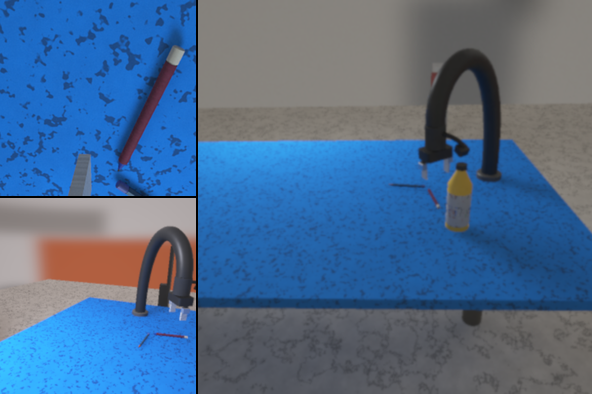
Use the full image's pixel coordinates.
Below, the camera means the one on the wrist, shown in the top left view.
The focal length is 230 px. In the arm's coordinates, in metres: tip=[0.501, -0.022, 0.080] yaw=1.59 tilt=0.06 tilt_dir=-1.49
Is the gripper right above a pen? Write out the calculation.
Pen: pixel (151, 104)
Where the gripper would land: (153, 102)
Error right in the image ≈ -0.001 m
Error up in the image ≈ -0.001 m
Image right, in the arm's axes = (cos(yaw), sin(yaw)) = (cos(1.59), sin(1.59)) = (-0.019, 1.000)
Image up, in the arm's axes = (-sin(yaw), cos(yaw)) = (-1.000, -0.019)
Move = error right · image right + error up · image up = -0.001 · (-0.019, 1.000) + (-0.001) · (-1.000, -0.019) = (0.001, -0.001) m
Goal = tip + move = (0.501, -0.022) + (0.001, -0.001) = (0.502, -0.023) m
Length of the move = √(0.001² + (-0.001)²) = 0.001 m
Lined up (within 0.02 m)? 0.001 < 0.02, so yes
